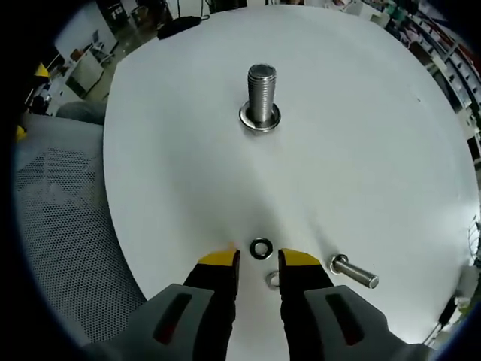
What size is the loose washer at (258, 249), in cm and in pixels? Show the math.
Actual size ≈ 2.0 cm
Edge pixels: (249, 249), (273, 249)
Size in pixels = 273 - 249 = 24 px
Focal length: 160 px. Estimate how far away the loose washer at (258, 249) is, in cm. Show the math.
Distance from the camera = focal length · actual size / size in pixels = 160 · 2.0 / 24 = 13.3 cm
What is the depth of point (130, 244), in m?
0.126
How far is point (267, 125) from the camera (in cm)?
13.3
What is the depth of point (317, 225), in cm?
12.8
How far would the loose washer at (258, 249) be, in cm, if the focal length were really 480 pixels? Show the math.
Distance from the camera = focal length · actual size / size in pixels = 480 · 2.0 / 24 = 40.0 cm
